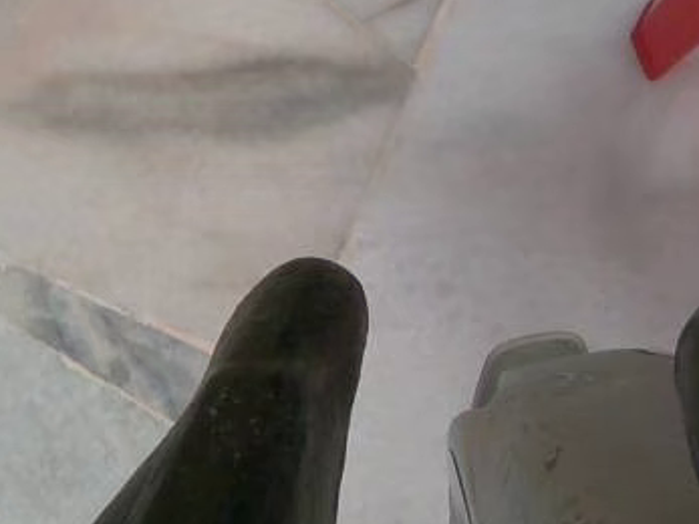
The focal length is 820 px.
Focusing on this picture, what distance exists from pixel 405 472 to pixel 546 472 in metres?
0.41

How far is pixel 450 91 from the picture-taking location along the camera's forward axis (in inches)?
22.00

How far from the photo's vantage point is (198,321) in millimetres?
548

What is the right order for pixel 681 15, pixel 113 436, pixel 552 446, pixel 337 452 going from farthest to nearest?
pixel 113 436
pixel 681 15
pixel 552 446
pixel 337 452

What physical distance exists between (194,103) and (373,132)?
0.12 m

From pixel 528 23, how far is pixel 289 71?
168mm

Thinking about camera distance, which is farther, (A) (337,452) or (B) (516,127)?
(B) (516,127)

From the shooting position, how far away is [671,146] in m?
0.53

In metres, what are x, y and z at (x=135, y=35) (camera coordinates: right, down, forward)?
(-0.144, -0.155, 0.595)

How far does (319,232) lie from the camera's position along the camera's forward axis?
55.0 centimetres

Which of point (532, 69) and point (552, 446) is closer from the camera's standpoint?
point (552, 446)

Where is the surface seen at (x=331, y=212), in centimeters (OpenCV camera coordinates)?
(-1.1, -3.2, 55.2)

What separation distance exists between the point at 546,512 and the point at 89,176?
0.51m

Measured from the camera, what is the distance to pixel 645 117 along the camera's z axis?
53.7 cm

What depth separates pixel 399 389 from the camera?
52.0 cm

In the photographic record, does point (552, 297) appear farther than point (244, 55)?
No

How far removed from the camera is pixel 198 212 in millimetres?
563

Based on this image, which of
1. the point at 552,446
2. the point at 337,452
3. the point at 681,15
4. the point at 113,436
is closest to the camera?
the point at 337,452

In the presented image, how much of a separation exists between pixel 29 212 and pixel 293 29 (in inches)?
8.39

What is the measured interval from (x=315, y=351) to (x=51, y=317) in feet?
1.69

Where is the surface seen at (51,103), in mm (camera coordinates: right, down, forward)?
(-198, -106, 591)

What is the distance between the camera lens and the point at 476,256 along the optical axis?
0.53m

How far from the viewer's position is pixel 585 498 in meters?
0.11
